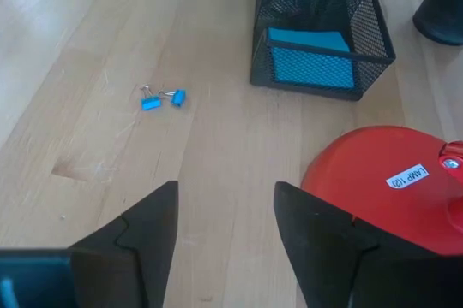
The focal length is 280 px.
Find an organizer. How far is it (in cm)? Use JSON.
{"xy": [323, 54], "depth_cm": 22.4}
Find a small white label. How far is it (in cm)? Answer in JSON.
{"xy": [415, 174], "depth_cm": 19.8}
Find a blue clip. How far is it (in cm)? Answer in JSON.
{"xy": [150, 101], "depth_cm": 24.4}
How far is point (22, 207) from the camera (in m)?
0.197
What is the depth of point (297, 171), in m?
0.225
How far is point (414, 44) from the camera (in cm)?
30.9
